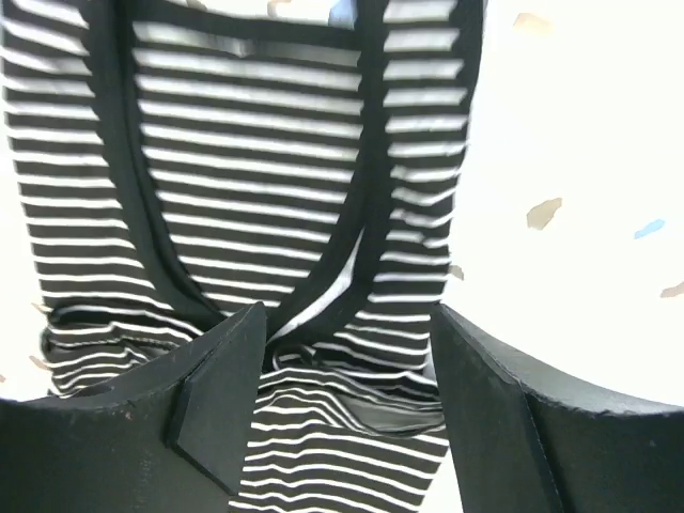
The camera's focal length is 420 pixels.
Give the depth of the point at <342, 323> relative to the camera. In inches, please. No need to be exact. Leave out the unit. 8
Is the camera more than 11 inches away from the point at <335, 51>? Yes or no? No
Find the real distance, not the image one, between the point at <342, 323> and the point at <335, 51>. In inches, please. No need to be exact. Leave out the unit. 5
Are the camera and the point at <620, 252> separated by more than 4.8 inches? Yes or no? Yes
